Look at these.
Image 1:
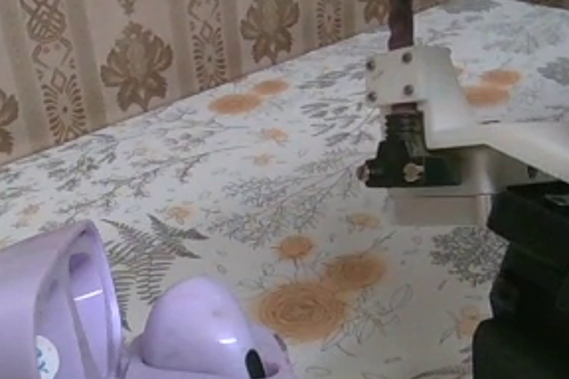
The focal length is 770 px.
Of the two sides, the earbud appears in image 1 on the left.
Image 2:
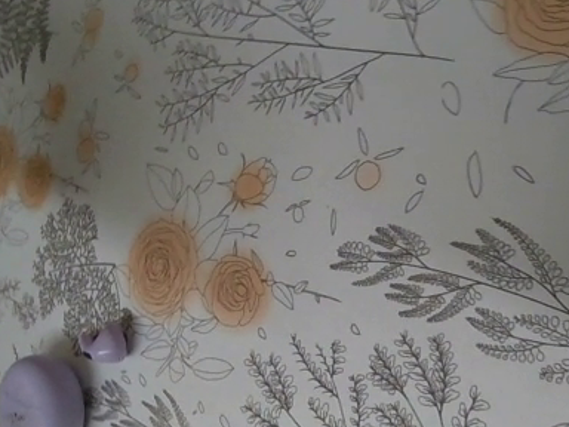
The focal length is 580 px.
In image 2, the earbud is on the left.
